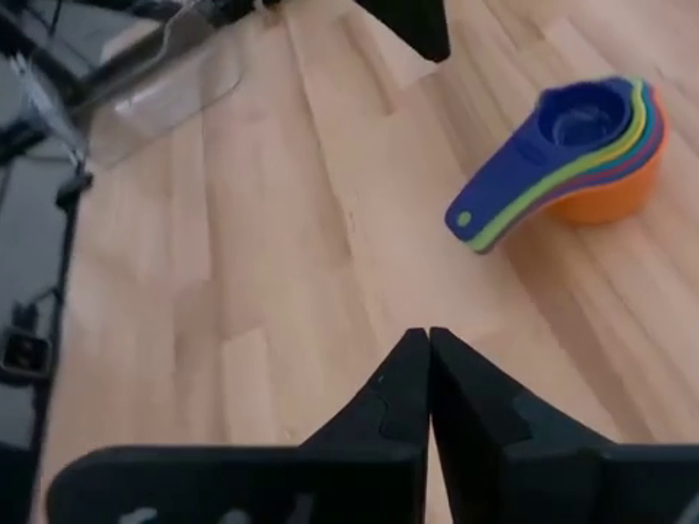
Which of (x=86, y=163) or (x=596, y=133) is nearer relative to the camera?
(x=596, y=133)

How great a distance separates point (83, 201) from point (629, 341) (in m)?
0.636

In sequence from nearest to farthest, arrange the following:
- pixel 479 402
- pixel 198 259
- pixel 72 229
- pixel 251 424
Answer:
1. pixel 479 402
2. pixel 251 424
3. pixel 198 259
4. pixel 72 229

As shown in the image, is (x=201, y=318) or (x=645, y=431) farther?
(x=201, y=318)

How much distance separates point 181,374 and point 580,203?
0.345 m

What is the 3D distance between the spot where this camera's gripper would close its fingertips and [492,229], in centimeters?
18.7

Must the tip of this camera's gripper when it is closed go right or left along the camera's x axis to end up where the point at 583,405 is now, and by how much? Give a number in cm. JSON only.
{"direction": "right", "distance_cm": 11.8}

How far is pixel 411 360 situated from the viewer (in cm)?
8.6

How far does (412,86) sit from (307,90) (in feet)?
0.429

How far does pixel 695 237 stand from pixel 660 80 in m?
0.138

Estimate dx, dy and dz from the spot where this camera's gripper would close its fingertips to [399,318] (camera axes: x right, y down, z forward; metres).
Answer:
(0.019, 0.022, 0.242)

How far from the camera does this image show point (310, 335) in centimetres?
37.9

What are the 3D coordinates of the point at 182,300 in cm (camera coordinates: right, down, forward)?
(-15.7, 3.7, 46.5)

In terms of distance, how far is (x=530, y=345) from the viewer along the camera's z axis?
0.298 metres

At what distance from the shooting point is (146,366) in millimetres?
446

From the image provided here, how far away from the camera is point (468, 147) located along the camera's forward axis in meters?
0.395

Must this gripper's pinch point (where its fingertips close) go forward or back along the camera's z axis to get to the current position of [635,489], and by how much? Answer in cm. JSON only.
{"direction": "back", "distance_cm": 7.3}

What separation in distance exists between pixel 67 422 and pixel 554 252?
451mm

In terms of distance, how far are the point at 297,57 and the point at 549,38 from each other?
0.293m

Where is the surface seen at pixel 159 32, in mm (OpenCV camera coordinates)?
(-279, -339, 723)

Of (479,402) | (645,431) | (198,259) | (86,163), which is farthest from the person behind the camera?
(86,163)

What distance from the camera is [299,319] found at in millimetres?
390

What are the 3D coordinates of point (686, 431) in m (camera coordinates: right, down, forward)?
(0.181, 0.091, 0.239)

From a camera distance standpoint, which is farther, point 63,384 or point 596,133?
point 63,384

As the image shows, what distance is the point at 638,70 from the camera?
354mm

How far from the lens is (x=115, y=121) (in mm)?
677

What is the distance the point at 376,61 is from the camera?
50.3 cm
